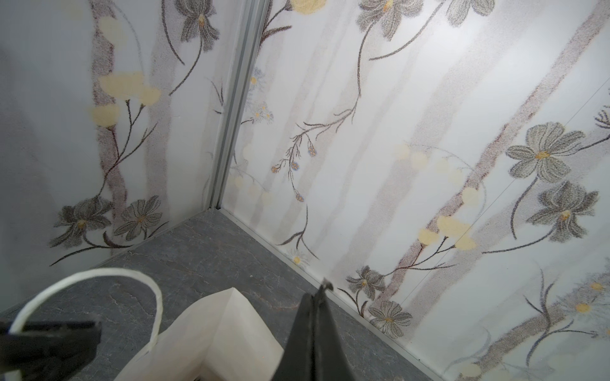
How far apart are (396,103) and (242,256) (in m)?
0.50

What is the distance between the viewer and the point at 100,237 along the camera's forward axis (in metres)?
0.44

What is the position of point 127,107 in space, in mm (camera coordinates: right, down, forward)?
(-317, -121, 367)

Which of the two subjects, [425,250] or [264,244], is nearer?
[425,250]

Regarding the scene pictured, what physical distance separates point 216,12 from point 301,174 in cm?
35.6

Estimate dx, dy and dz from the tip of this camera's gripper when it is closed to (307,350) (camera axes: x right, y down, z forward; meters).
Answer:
(-0.001, -0.005, -0.032)

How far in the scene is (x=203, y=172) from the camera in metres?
0.60

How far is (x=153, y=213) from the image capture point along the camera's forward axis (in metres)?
0.53

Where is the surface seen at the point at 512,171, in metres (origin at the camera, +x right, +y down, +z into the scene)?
(0.363, -0.020, 0.394)

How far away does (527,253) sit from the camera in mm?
418

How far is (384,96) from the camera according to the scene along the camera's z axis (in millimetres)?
438

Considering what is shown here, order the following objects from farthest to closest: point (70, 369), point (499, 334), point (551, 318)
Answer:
point (499, 334)
point (551, 318)
point (70, 369)

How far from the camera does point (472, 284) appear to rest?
0.47 m

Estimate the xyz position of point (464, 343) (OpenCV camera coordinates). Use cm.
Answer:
(35.6, 35.7, 51.1)

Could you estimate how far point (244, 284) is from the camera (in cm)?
50.7

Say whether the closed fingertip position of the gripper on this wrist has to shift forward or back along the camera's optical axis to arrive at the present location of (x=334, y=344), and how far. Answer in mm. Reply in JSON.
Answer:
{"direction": "back", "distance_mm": 28}

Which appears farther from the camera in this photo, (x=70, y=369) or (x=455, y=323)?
(x=455, y=323)

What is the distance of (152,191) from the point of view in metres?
0.49

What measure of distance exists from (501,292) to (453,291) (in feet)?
0.28

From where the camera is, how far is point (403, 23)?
15.44 inches

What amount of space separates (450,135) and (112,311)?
0.68 meters

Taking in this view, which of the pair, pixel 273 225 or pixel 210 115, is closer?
pixel 210 115

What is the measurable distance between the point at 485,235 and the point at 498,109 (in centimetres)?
23.1

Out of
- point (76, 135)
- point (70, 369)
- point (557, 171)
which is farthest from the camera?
point (557, 171)

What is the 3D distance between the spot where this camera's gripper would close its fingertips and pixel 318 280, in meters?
0.57

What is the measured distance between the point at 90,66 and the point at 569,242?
0.82 m

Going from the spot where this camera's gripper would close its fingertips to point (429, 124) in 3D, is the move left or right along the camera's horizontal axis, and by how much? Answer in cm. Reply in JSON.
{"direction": "right", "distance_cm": 22.8}
